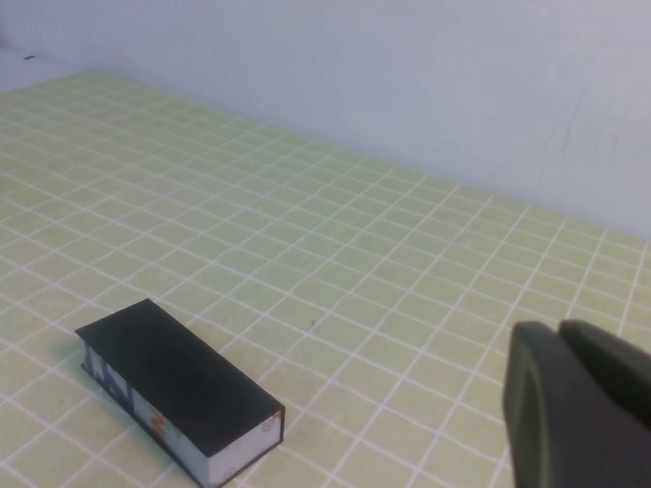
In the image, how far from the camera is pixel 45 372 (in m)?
0.52

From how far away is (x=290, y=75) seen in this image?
958mm

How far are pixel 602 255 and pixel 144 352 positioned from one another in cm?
53.1

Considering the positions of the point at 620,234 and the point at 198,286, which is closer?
the point at 198,286

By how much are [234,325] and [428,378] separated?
18.7 centimetres

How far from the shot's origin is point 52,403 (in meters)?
0.49

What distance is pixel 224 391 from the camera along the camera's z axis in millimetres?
454

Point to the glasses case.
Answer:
(179, 401)

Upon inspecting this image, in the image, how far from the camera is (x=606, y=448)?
7.3 centimetres

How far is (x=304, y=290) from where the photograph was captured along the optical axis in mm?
640

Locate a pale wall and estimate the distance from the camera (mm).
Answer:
(407, 82), 849 mm

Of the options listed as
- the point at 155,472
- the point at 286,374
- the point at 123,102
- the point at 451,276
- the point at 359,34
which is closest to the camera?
the point at 155,472

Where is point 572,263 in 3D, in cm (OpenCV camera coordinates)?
(28.4, 0.8, 71.0)

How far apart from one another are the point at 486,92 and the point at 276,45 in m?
0.34

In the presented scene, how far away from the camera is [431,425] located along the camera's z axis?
491 mm

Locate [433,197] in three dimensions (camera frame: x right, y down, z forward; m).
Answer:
(0.149, -0.081, 0.836)

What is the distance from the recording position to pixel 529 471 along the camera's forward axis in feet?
0.35

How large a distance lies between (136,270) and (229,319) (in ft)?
0.44

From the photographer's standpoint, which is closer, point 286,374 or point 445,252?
point 286,374
